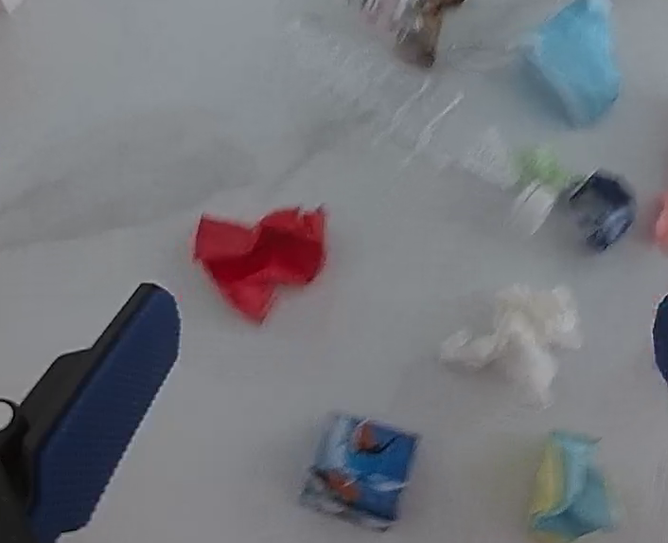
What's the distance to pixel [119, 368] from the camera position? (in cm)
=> The depth is 9.9 cm.
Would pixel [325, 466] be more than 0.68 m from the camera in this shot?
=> no
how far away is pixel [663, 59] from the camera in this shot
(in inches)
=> Roughly 16.9 in from the viewpoint.
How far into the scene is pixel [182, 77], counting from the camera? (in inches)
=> Approximately 17.8 in.
